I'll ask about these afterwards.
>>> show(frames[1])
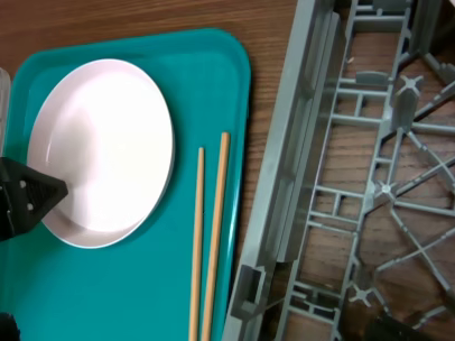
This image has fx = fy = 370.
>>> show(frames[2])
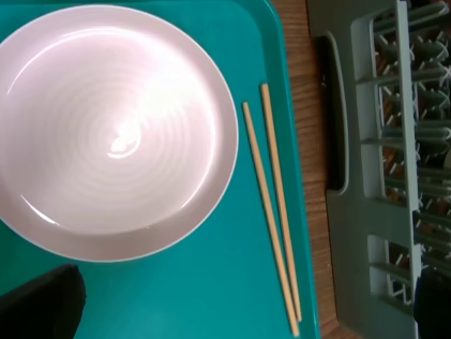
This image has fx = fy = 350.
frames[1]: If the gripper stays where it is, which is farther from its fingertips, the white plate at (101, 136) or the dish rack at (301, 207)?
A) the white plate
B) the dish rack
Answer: A
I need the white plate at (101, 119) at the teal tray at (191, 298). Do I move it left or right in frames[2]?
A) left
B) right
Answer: B
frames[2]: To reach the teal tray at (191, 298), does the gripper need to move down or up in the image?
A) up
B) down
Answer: B
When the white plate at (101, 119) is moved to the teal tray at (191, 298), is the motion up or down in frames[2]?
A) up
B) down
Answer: B
